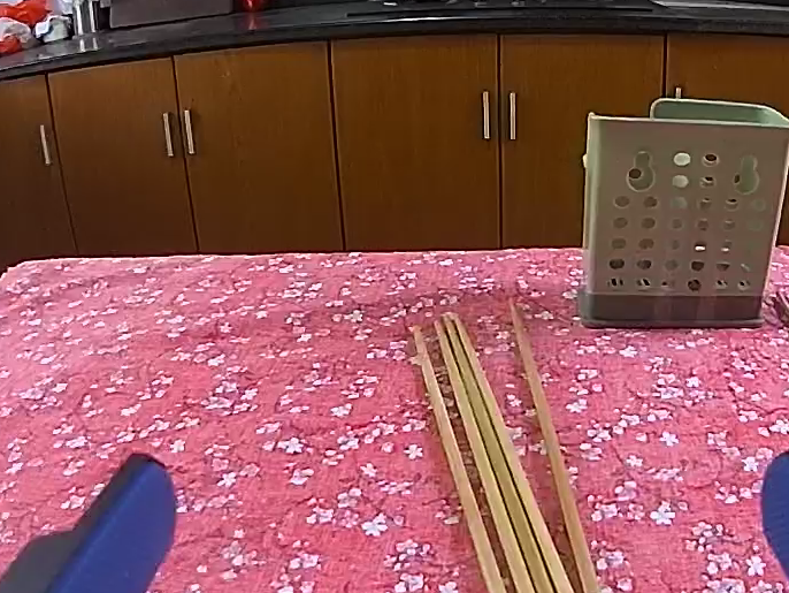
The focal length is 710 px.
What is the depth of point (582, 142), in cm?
162.3
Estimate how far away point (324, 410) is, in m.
0.387
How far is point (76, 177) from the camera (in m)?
1.638
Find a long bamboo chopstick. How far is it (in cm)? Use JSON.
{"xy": [449, 440], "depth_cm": 35.7}
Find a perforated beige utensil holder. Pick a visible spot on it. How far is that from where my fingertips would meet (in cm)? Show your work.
Where the fingertips would meet: at (472, 449), depth ~ 13.1 cm
Perforated beige utensil holder: at (684, 185), depth ~ 43.3 cm
Ahead = object depth - fingertip depth = 43.3 - 13.1 = 30.2 cm
Right of the fingertips ~ 13.4 cm
Down from the fingertips ~ -8.5 cm
Distance = sqrt(ahead**2 + right**2 + down**2) = sqrt(30.2**2 + 13.4**2 + (-8.5)**2) = 34.1 cm
